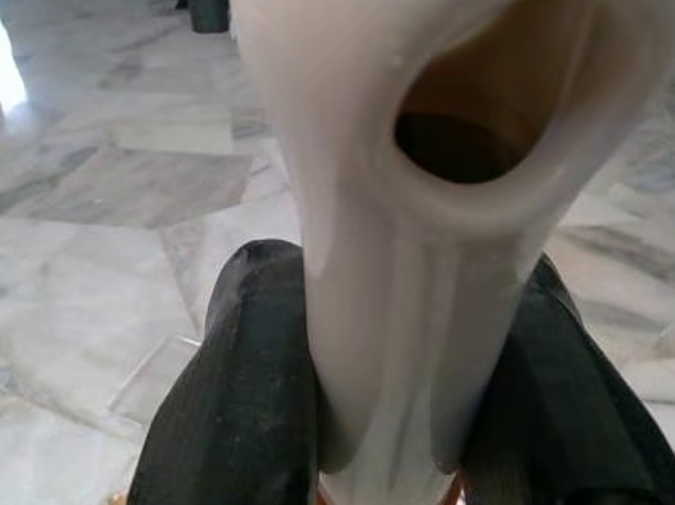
distance from camera to the spot at 240,215	1.35 metres.
the spot at 269,296 depth value	0.08 metres.
the spot at 445,448 / the spot at 5,362 distance	1.13 metres.
the spot at 0,327 observed depth	1.11 metres.
